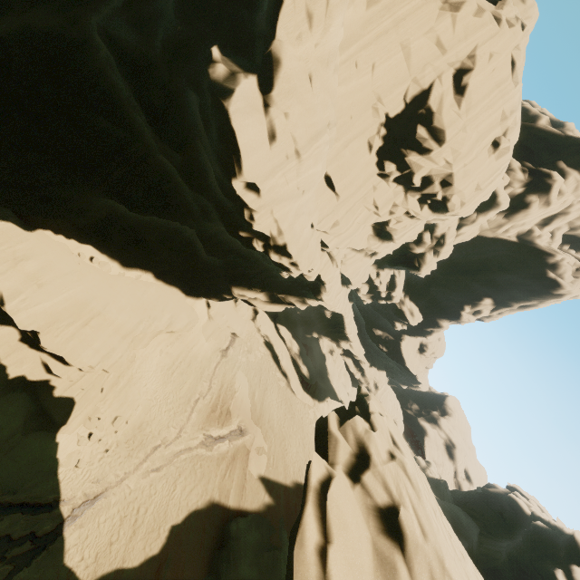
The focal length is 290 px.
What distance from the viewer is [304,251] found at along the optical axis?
1270cm

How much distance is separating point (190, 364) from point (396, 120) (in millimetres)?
25401

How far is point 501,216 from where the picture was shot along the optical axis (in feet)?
108

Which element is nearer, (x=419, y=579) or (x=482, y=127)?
(x=419, y=579)

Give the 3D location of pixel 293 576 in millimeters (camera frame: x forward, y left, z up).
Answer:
(5516, -60, -5455)

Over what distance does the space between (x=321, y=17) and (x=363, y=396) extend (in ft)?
41.9

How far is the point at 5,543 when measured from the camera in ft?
43.8

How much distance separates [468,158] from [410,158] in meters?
4.22

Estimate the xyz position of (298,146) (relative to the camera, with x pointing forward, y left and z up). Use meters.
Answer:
(8.56, -0.25, 4.24)

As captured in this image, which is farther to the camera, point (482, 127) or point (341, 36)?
point (482, 127)

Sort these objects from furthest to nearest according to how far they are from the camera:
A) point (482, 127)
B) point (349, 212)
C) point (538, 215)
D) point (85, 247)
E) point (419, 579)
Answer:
point (538, 215)
point (85, 247)
point (482, 127)
point (349, 212)
point (419, 579)

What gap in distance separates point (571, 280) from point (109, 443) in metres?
53.3

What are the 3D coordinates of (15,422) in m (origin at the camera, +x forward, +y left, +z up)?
(15.23, 14.40, -6.97)

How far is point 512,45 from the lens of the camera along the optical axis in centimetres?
1700

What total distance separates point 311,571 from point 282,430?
27.8 m

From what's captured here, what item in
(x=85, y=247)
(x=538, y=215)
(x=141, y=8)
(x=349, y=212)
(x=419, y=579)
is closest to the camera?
(x=419, y=579)

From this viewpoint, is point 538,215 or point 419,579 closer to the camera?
point 419,579

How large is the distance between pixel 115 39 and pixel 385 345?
52.6m

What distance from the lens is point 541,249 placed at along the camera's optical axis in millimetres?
36125

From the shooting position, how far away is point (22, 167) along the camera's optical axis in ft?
40.2

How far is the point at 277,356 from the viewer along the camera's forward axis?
39.3 metres

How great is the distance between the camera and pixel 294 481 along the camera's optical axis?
28.1 metres

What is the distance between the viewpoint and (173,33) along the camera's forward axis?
7.54m
